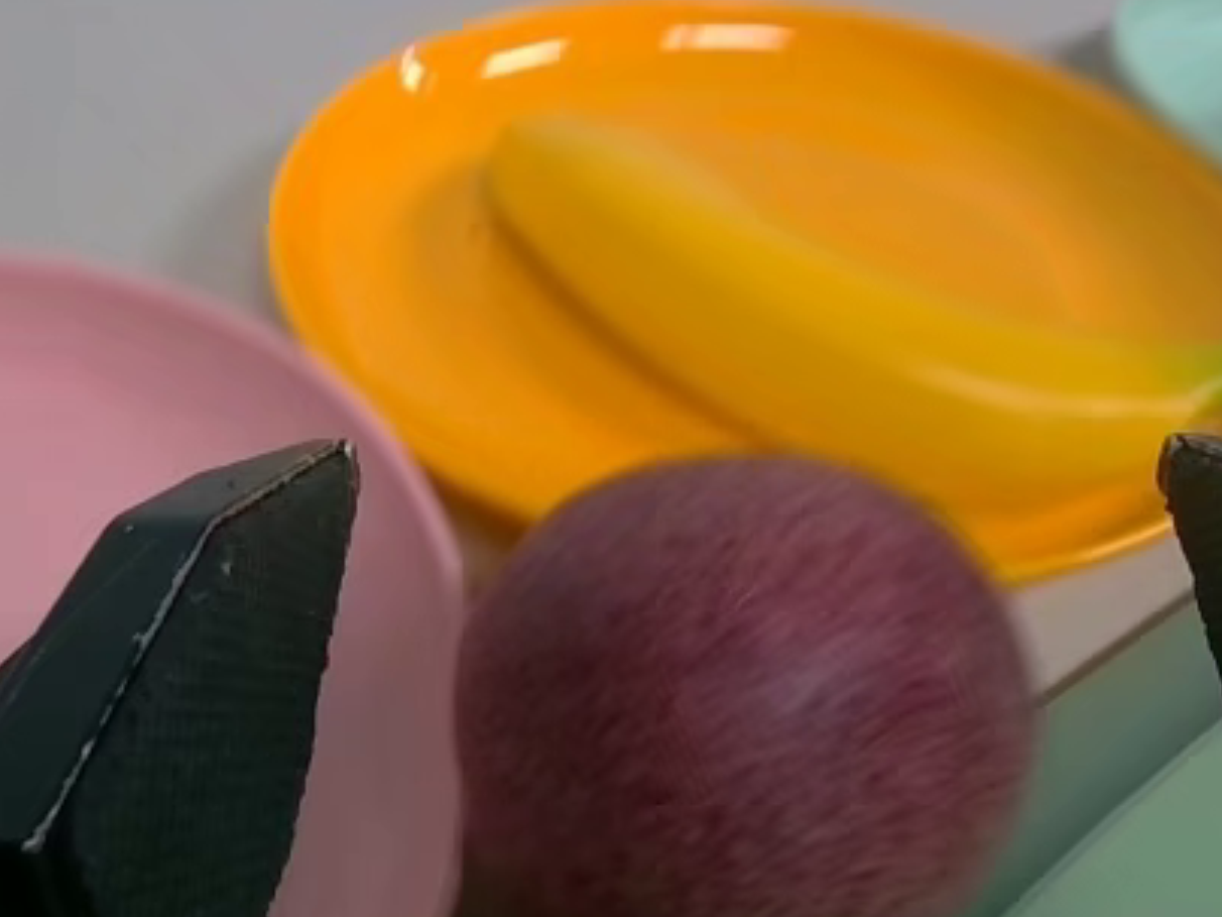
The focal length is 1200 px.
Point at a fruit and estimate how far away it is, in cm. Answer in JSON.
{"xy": [748, 703], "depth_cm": 11.1}
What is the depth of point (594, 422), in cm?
21.2
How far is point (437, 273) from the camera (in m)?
0.241
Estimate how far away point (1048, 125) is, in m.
0.295
